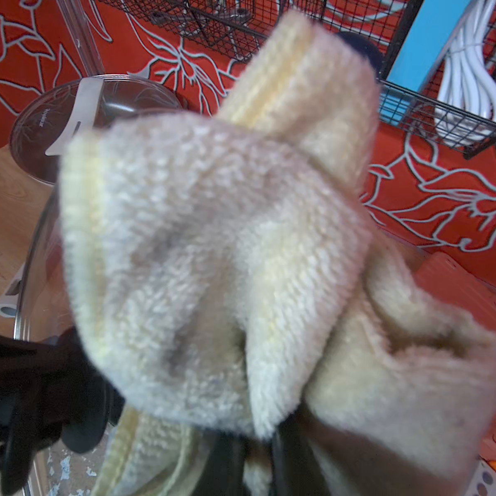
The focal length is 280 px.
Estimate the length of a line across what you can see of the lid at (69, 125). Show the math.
Physical size ≈ 30.6 cm
Opposite edges: (14, 159), (147, 79)
Size in the image = sqrt((147 - 14)^2 + (159 - 79)^2) = 155 px
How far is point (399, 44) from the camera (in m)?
0.248
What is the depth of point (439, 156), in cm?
43.5
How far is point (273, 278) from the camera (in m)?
0.062
